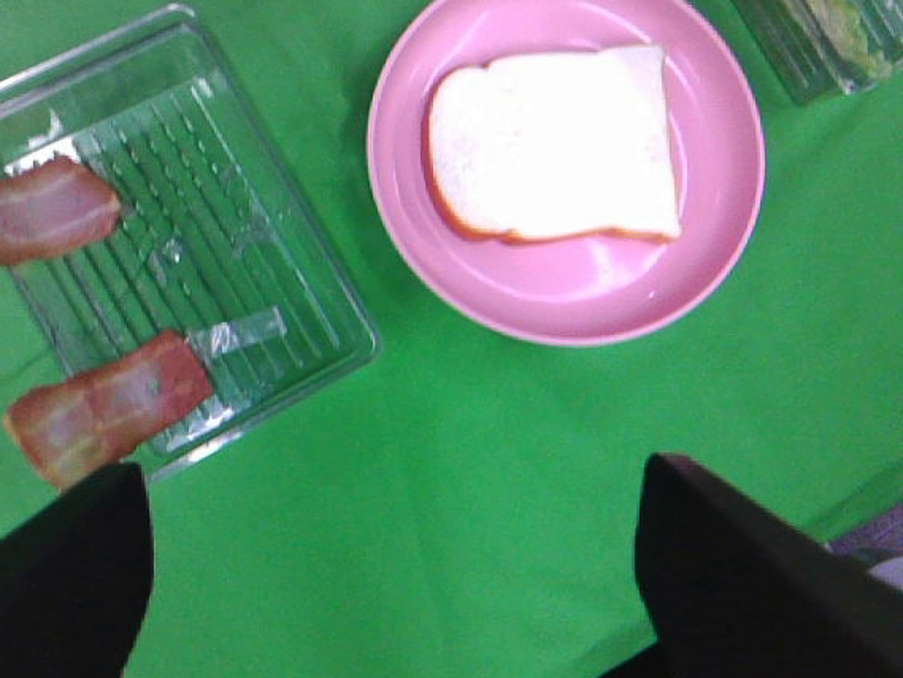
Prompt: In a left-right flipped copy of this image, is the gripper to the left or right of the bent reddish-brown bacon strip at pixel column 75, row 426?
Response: Left.

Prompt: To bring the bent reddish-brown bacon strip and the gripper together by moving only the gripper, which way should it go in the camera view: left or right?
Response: Left.

